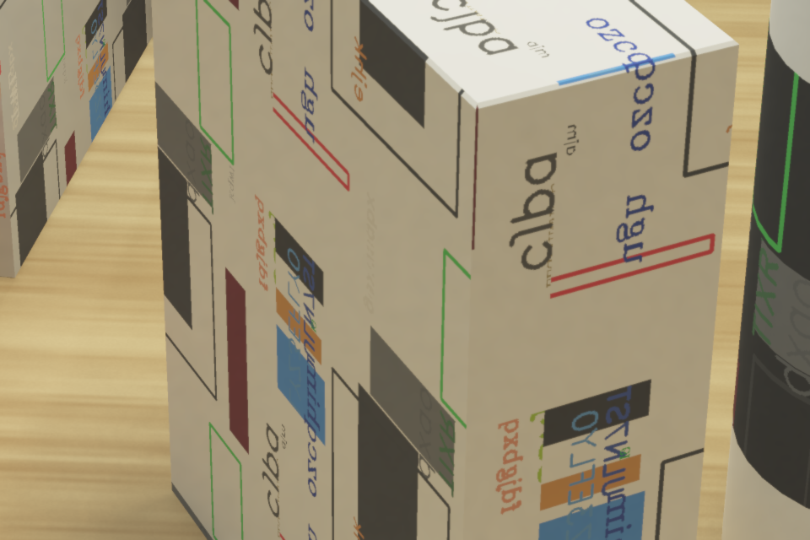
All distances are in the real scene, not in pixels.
Checking: how far is pixel (729, 329) from pixel (442, 526)? Round it.
Answer:
10 inches
Identify whichever of pixel (150, 139) and pixel (462, 284) lies farther from the camera.
Answer:
pixel (150, 139)
Is pixel (442, 526) less than 50 inches from the camera?
Answer:
yes
Need depth of pixel (729, 329) from the camera. Round it.
Answer:
33 inches
